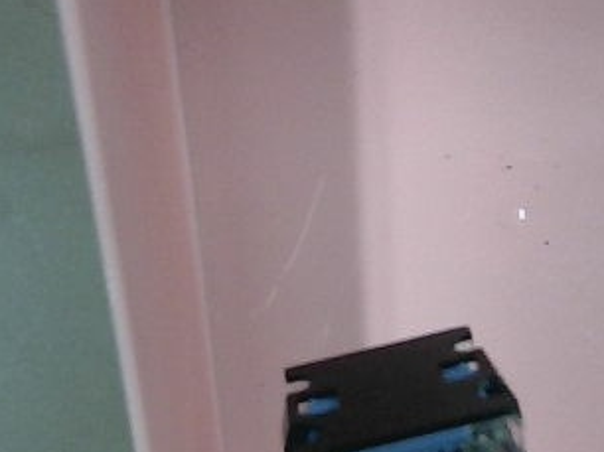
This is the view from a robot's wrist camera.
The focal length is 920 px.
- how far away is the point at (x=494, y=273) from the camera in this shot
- 12.6 inches
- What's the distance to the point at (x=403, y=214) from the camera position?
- 12.3 inches
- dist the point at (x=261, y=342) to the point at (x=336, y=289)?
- 1.3 inches
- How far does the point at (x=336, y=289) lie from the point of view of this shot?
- 12.6 inches
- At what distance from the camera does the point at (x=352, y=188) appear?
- 12.1 inches
